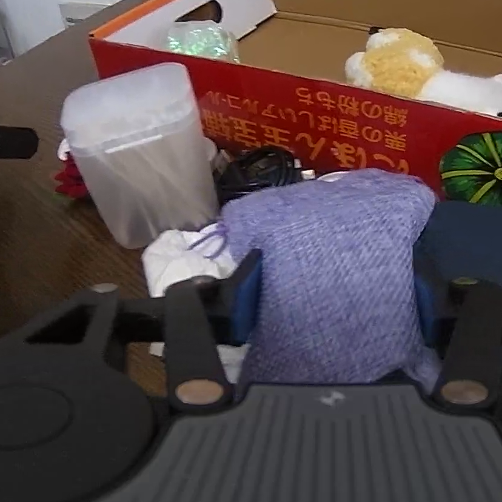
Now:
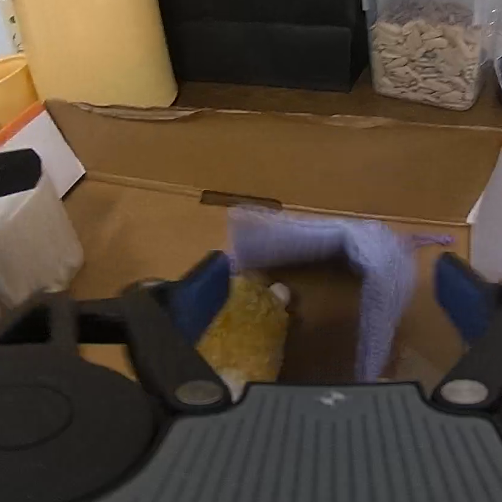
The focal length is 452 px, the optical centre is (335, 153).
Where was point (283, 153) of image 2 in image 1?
[433, 1]
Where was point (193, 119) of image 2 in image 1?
out of view
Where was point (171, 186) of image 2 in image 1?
[345, 23]
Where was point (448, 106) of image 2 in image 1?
out of view
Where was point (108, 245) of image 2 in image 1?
[301, 47]
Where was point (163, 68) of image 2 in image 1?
out of view
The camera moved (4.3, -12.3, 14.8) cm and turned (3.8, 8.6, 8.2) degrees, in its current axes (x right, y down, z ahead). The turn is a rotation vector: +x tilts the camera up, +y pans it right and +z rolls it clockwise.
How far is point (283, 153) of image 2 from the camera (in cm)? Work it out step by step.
Same point in image 1: (433, 1)
Lens distortion: too large to triangulate
Depth ≈ 27.0 cm
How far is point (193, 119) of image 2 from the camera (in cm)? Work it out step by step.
Same point in image 1: out of view, so can't triangulate
Depth ≈ 27.0 cm
